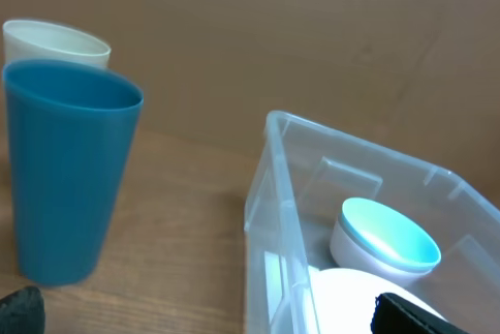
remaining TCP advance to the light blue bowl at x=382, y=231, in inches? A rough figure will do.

Roughly 11 inches

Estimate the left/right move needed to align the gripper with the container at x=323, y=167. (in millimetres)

Right: 152 millimetres

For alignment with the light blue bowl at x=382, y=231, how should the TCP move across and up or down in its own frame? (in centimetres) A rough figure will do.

Right: 21 centimetres and down: 16 centimetres

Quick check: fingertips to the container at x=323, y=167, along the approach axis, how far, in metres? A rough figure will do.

Roughly 0.35 metres

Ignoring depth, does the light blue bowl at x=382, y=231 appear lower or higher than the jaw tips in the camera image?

Higher

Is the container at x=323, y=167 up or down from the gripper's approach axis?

Down

